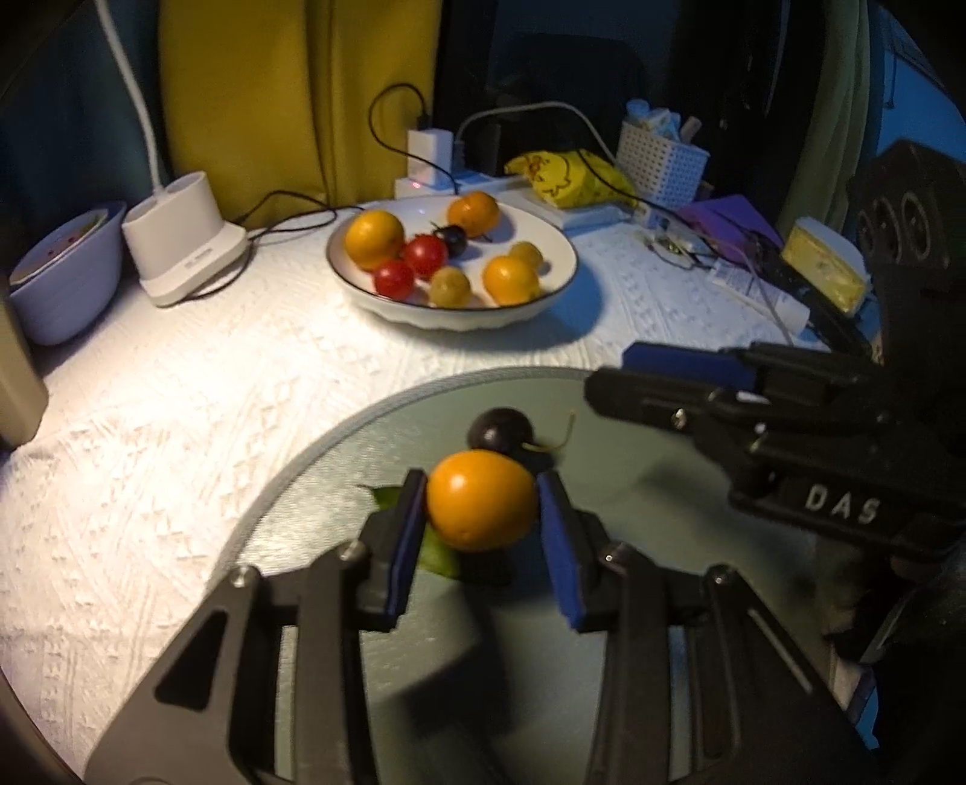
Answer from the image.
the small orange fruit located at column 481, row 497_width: 3.4 cm
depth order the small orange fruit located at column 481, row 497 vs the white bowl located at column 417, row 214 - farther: The white bowl
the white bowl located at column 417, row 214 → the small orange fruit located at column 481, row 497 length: 26.7 cm
